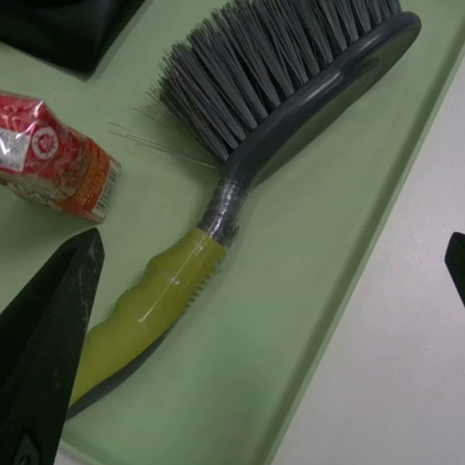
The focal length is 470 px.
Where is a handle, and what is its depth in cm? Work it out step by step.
Position in the image: (150, 306)
Edge pixels: (115, 304), (157, 340)
Apparent size = √((157 - 115)² + (340 - 304)²) = 55 px
Physical size ≈ 2.6 cm
Depth = focal length × physical size / apparent size = 470 × 2.6 / 55 = 22.2 cm
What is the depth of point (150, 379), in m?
0.233
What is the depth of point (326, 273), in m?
0.245
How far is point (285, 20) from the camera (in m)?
0.225
